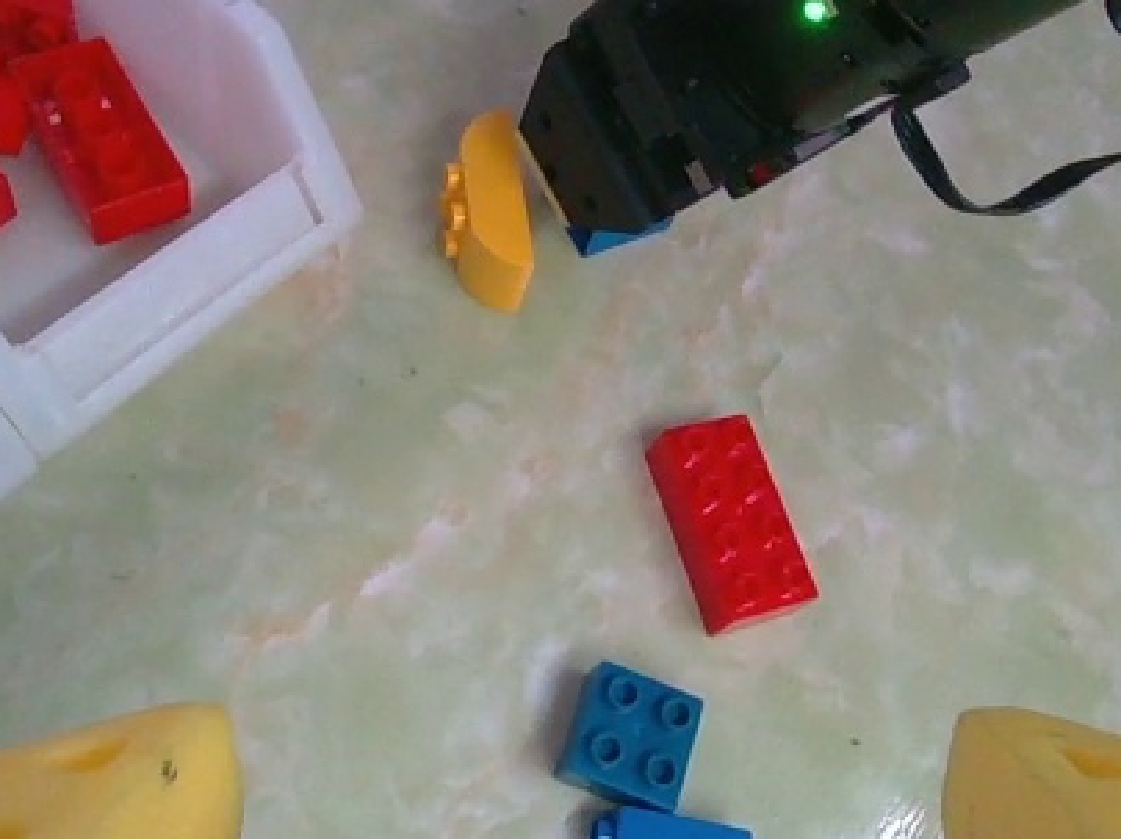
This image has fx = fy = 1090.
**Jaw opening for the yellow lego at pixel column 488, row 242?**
~3cm.

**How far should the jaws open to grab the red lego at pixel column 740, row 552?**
~3cm.

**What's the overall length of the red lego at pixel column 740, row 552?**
~6cm.

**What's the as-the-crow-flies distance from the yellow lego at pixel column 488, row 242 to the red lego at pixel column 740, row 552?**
~13cm.

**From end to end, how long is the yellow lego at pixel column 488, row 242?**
~6cm.

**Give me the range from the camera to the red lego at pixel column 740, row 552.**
~33cm.

